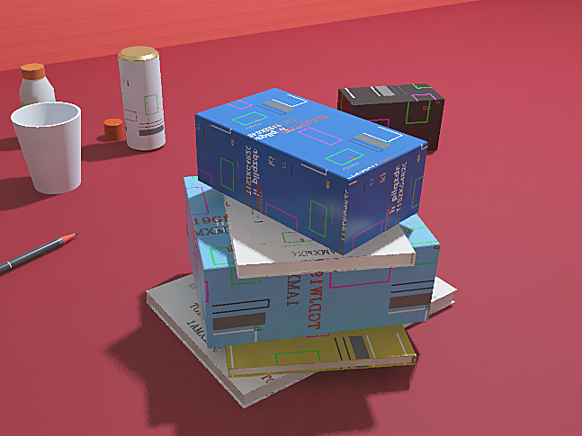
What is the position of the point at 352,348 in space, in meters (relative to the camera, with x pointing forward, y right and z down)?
(0.570, 0.051, 0.108)

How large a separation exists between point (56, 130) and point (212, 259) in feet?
1.174

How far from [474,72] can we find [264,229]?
86.0 centimetres

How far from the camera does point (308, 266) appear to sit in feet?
1.711

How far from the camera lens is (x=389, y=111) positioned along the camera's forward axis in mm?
933

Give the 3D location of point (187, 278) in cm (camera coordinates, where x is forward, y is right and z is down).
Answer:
(66.8, -10.1, 5.9)

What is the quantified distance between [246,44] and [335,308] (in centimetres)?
94.9

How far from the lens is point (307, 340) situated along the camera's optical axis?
0.577 meters

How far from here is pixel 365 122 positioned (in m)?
0.581

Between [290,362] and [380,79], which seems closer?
[290,362]

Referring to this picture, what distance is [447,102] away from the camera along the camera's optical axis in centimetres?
114.5

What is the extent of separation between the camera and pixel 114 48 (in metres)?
1.332

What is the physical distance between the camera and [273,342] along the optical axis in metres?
0.573

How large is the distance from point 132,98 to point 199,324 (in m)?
0.414

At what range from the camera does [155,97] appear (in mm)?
919
